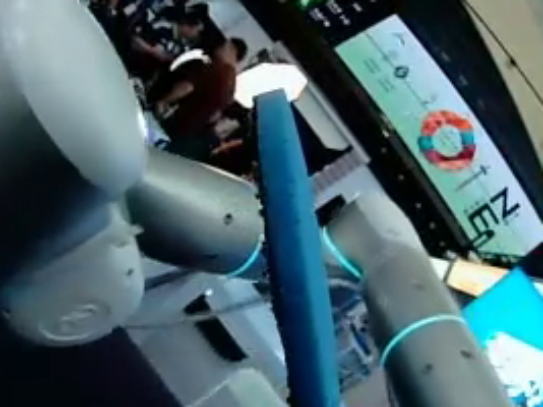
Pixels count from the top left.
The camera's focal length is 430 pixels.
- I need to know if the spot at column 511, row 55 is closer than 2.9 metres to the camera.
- No
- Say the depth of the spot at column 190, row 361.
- 2.91 metres
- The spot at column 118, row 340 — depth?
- 0.92 metres
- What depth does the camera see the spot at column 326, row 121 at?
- 7.60 metres
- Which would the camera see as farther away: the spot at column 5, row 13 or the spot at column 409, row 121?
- The spot at column 409, row 121
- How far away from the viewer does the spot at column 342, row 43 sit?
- 7.01 metres
